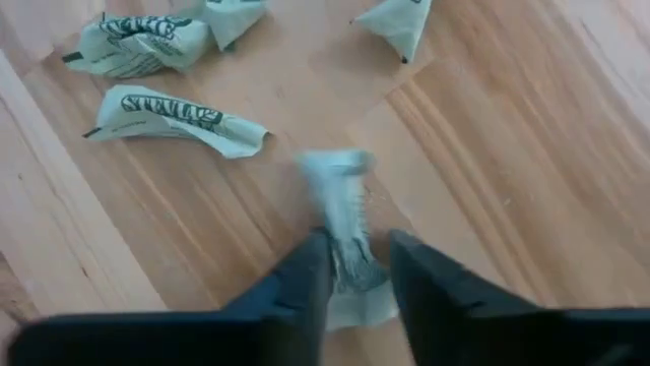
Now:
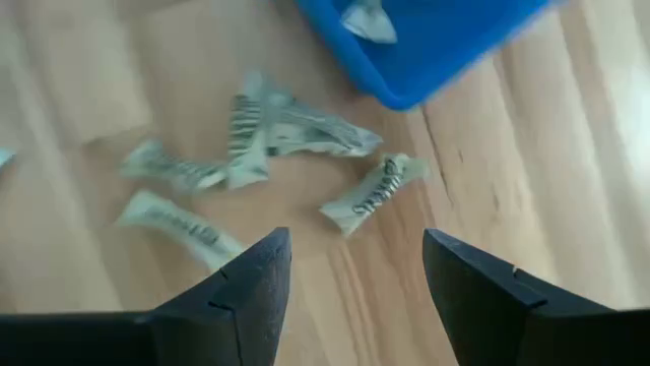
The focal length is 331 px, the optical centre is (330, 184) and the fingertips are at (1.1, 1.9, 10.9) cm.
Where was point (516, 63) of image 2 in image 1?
out of view
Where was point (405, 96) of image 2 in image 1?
out of view
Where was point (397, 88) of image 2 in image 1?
out of view
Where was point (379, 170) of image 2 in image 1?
out of view
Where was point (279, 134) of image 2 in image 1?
out of view
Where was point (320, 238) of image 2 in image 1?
[370, 81]
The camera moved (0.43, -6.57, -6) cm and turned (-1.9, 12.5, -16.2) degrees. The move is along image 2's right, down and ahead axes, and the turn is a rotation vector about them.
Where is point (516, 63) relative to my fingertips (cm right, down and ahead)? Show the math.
In image 1: out of view, so can't triangulate
Depth by eye: about 17.4 cm
Right of the camera = (x - centre x) * depth / focal length = (516 - 330) * 17.4 / 331 = 9.8 cm
Down from the camera = (y - centre y) * depth / focal length = (63 - 184) * 17.4 / 331 = -6.4 cm
Offset = (right, down, depth) - fingertips = (9.8, -6.4, 17.4) - (1.1, 1.9, 10.9) = (8.7, -8.3, 6.5) cm
Would the fingertips close on that exact spot? no
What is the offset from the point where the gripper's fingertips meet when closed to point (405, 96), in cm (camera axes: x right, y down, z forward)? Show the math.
In image 1: out of view, so can't triangulate
Depth by eye: about 11.1 cm
Right of the camera = (x - centre x) * depth / focal length = (405 - 330) * 11.1 / 331 = 2.5 cm
Down from the camera = (y - centre y) * depth / focal length = (96 - 184) * 11.1 / 331 = -3.0 cm
Offset = (right, down, depth) - fingertips = (2.5, -3.0, 11.1) - (1.1, 1.9, 10.9) = (1.4, -4.9, 0.2) cm
Would the fingertips close on that exact spot? no
